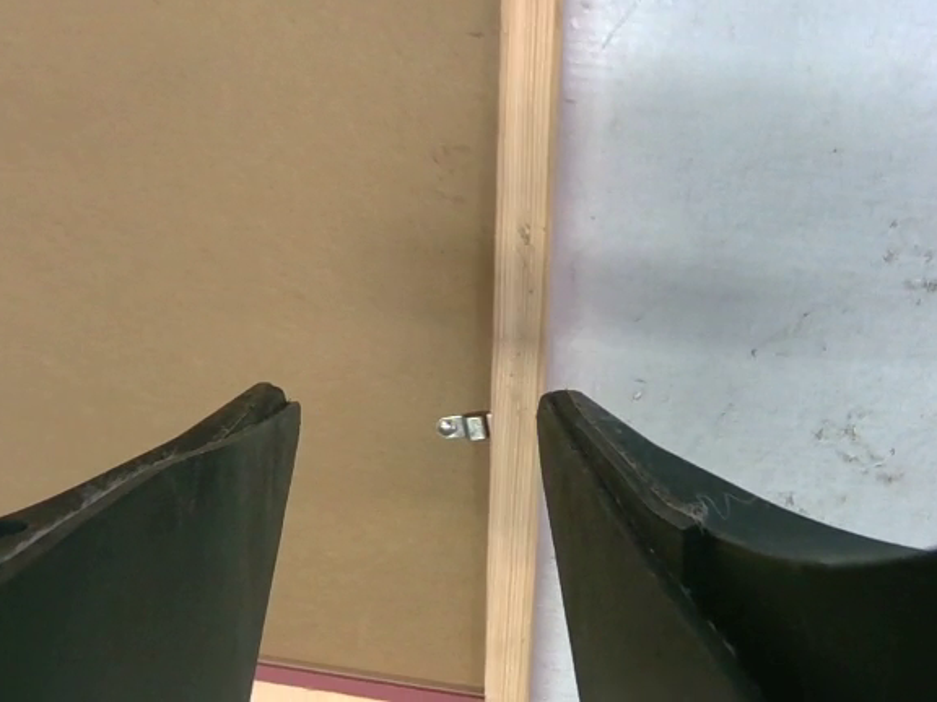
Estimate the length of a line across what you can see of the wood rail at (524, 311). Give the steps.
Real size ≈ 1.6 cm
Edges: (493, 311), (546, 312)
Size in pixels = sqrt((546 - 493)^2 + (312 - 311)^2) = 53 px
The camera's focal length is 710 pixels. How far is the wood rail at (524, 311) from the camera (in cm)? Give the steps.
Depth = focal length * real size / size in pixels = 710 * 1.6 / 53 = 21.4 cm
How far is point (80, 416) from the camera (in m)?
0.26
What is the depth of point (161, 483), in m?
0.09
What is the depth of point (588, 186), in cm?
20.5
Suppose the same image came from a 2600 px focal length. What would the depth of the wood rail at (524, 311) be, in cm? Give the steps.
Depth = focal length * real size / size in pixels = 2600 * 1.6 / 53 = 78.5 cm
